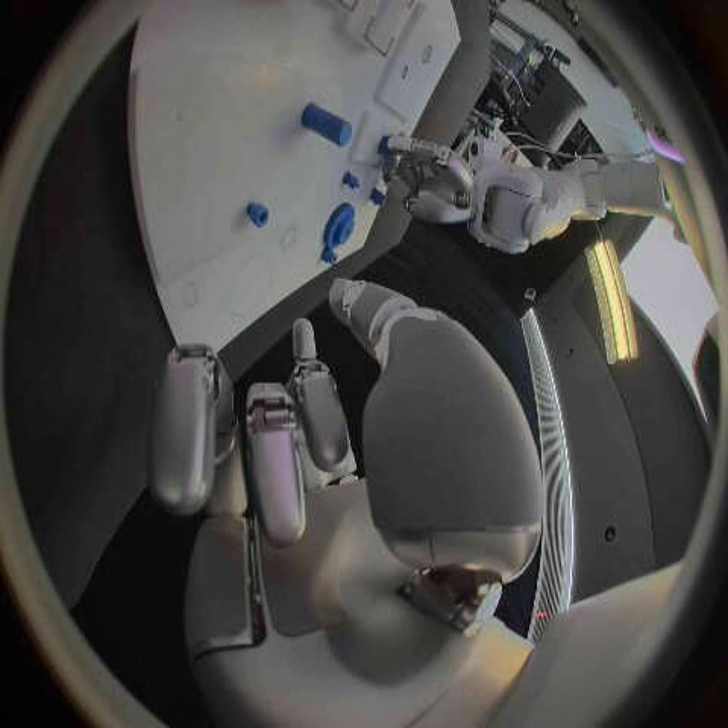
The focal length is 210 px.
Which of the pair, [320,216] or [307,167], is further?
[320,216]

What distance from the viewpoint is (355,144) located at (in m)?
0.182

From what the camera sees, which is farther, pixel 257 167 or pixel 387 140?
pixel 387 140

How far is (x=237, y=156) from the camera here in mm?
89

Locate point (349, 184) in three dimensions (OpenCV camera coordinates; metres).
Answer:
(-0.010, -0.178, 0.219)

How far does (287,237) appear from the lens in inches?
7.89

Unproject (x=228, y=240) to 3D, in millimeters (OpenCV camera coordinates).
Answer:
(-97, -74, 127)

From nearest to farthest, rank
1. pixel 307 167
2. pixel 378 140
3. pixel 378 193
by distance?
pixel 307 167
pixel 378 140
pixel 378 193

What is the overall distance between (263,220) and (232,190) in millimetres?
30

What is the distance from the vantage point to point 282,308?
303mm

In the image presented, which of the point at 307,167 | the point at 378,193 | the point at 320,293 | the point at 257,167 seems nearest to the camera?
the point at 257,167

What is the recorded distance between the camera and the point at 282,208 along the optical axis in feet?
0.535

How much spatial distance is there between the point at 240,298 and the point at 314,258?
0.132m

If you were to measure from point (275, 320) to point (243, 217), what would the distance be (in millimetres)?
185

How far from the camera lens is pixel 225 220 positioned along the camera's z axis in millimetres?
113

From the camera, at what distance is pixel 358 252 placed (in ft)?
1.486

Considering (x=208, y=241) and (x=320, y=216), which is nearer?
(x=208, y=241)

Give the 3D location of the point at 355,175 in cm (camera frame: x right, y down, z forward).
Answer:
(-0.2, -20.0, 23.1)

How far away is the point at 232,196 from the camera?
0.348 ft

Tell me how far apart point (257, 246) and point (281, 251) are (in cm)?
4.2

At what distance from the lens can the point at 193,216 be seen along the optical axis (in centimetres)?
8.9

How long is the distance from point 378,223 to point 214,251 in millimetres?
409

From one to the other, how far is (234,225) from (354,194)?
0.200 metres
